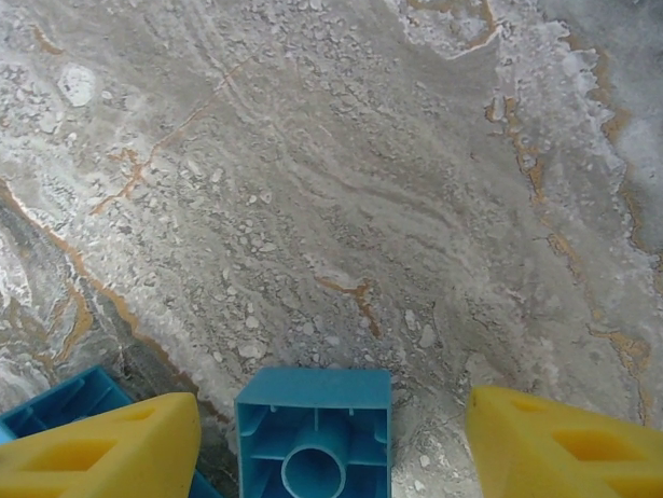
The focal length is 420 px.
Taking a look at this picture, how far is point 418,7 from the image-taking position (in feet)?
0.31

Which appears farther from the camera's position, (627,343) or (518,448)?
(627,343)

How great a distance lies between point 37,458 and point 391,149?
0.292 feet

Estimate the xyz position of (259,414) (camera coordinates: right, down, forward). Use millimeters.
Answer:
(-15, 35, 89)

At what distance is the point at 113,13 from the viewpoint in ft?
0.34

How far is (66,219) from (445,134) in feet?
0.33

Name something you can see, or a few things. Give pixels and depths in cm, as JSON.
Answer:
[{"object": "blue lego", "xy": [314, 439], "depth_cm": 8.5}]

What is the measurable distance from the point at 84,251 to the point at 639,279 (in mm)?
138

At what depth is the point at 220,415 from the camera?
11.1cm

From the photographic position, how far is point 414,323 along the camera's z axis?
0.10 metres

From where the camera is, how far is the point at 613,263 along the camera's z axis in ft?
0.31

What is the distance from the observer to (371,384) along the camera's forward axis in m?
0.09

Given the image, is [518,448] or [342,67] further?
[342,67]

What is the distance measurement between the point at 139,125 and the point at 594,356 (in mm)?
125

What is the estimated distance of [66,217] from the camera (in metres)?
0.11

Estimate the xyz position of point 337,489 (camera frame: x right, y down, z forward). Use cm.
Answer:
(0.1, 4.9, 8.6)

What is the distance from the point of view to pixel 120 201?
0.11 meters
